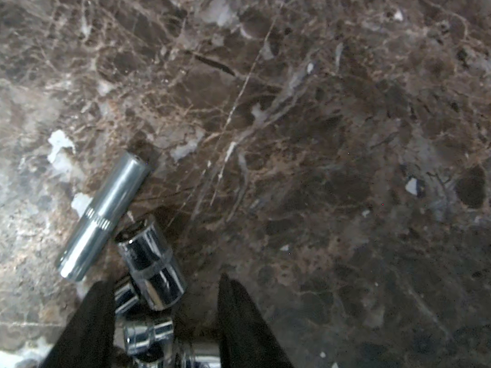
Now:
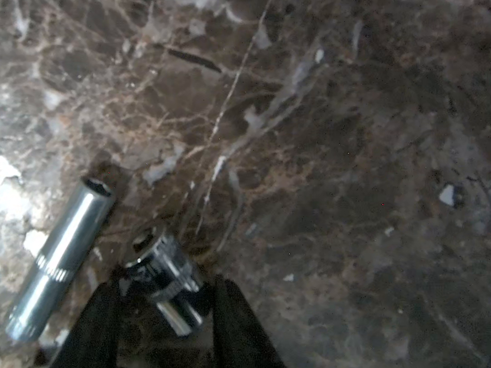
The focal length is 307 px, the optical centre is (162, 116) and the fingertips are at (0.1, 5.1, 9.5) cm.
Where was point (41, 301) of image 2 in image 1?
[88, 245]
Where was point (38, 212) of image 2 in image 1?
[85, 177]
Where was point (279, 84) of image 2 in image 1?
[279, 88]
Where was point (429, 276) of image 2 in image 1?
[399, 254]
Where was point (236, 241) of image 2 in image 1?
[242, 213]
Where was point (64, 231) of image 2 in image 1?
[109, 189]
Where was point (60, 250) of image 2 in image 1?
[105, 203]
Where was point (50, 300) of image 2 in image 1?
[95, 245]
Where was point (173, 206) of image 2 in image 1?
[193, 181]
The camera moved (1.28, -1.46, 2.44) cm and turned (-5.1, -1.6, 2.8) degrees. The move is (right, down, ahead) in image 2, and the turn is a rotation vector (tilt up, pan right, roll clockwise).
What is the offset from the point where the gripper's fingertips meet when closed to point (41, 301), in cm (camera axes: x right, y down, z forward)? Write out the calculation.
Match in image 1: (88, 245)
Lens distortion: small
Without the rotation = (88, 245) rotated by (5.1, 1.6, -2.8) degrees = (105, 216)
Parallax in y = 216 - 301 = -85 px
Pixels from centre = 216 - 116 = 100 px
Depth = (focal length × move down - pixels from centre × move ahead) / parallax = (307 × (-1.46) - 100 × 2.44) / (-85) = (-448.22 - 244) / (-85) = -692.22 / (-85) = 8.1 cm
Right of the camera ≈ -3.2 cm
Down from the camera ≈ 4.6 cm
Offset = (right, down, depth) - fingertips = (-3.2, 4.6, 8.1) - (0.1, 5.1, 9.5) = (-3.3, -0.5, -1.4) cm
Would the fingertips close on that exact spot? maybe
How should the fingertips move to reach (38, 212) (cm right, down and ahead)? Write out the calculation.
Match in image 1: (85, 177)
Lens distortion: small
Without the rotation = (85, 177) rotated by (5.1, 1.6, -2.8) degrees = (97, 152)
Parallax in y = 152 - 212 = -60 px
Pixels from centre = 152 - 116 = 36 px
Depth = (focal length × move down - pixels from centre × move ahead) / parallax = (307 × (-1.46) - 36 × 2.44) / (-60) = (-448.22 - 87.84) / (-60) = -536.06 / (-60) = 8.9 cm
Right of the camera ≈ -3.6 cm
Down from the camera ≈ 2.6 cm
Offset = (right, down, depth) - fingertips = (-3.6, 2.6, 8.9) - (0.1, 5.1, 9.5) = (-3.7, -2.5, -0.6) cm
Would the fingertips close on that exact spot? no
